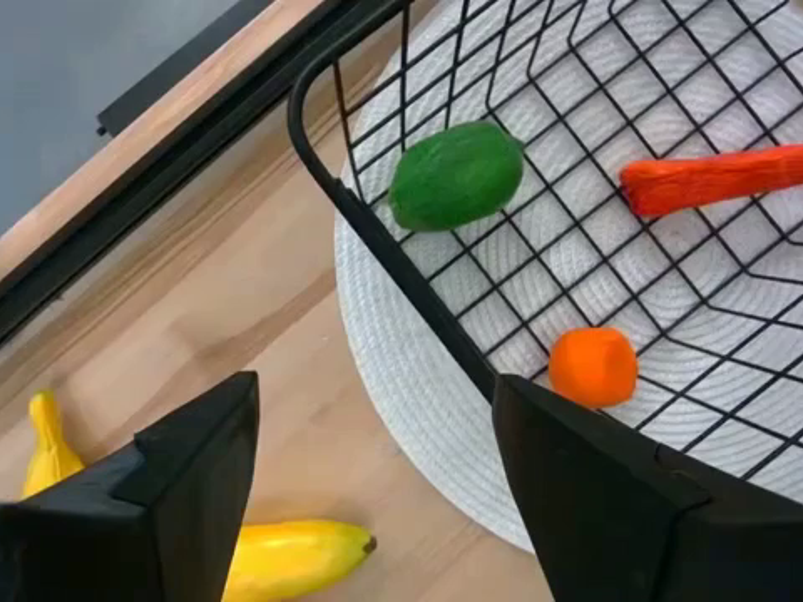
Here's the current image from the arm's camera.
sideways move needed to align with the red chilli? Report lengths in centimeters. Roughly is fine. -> 19 right
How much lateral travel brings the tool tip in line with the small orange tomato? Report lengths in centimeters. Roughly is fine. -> 11 right
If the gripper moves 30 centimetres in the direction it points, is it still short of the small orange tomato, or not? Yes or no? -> no
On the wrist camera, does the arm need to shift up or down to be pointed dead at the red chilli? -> up
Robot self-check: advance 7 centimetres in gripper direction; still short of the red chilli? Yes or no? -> yes
